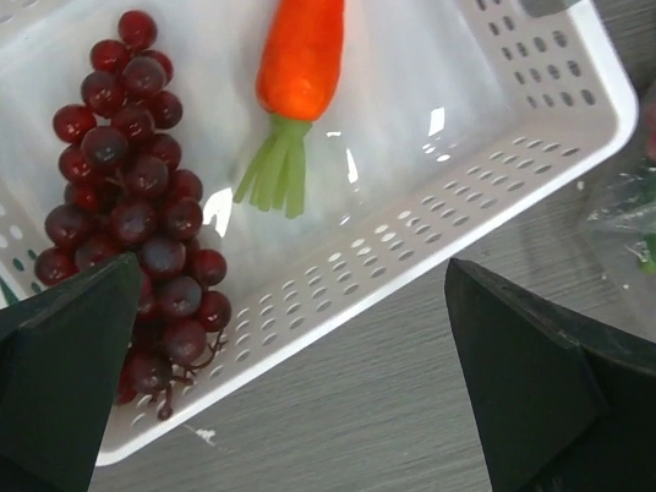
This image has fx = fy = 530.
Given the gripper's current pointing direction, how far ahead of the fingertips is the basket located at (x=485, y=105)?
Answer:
Along the tool axis, the basket located at (x=485, y=105) sits beyond the tool tip by 6.0 in.
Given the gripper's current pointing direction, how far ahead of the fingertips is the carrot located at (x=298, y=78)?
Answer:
Along the tool axis, the carrot located at (x=298, y=78) sits beyond the tool tip by 5.0 in.
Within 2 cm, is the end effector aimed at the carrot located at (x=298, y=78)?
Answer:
no
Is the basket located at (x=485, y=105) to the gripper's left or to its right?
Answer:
For alignment with the basket located at (x=485, y=105), the direction of travel is right.
